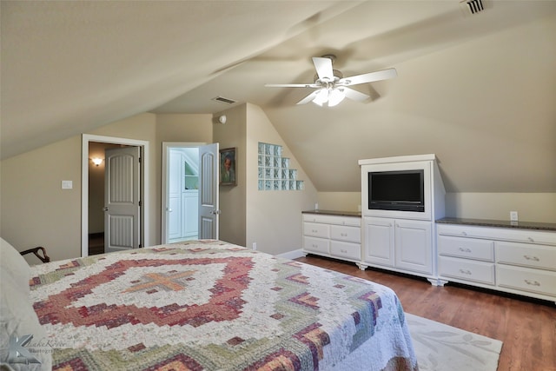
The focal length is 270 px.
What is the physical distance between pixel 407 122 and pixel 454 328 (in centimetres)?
229

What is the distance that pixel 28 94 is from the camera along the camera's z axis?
1.07 m

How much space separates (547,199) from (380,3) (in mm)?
3281

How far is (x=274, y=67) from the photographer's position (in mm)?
2852

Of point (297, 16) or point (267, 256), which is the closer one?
point (297, 16)

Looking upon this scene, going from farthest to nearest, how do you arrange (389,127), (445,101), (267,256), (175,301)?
(389,127) > (445,101) > (267,256) > (175,301)

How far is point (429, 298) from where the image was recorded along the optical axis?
3.10m

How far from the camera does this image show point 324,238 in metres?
4.74

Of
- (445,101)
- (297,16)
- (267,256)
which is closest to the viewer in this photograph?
(297,16)

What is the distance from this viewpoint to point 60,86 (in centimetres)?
115

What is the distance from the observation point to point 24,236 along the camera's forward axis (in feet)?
10.6

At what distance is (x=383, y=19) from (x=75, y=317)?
259 centimetres

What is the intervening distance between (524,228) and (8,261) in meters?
4.18

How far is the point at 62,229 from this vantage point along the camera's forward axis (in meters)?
3.50

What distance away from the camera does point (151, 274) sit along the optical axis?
1.67 m

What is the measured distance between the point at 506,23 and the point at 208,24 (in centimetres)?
236

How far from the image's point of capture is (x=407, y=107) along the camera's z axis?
10.7ft

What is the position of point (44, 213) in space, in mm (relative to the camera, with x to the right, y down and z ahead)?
(-2873, 342, 3367)

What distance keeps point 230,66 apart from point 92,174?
554 centimetres

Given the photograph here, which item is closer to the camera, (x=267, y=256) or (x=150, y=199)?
(x=267, y=256)

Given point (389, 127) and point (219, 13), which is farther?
point (389, 127)

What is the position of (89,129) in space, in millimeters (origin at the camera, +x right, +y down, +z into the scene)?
(-2443, -719, 3535)

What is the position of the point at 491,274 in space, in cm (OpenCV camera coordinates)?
(246, 102, 315)
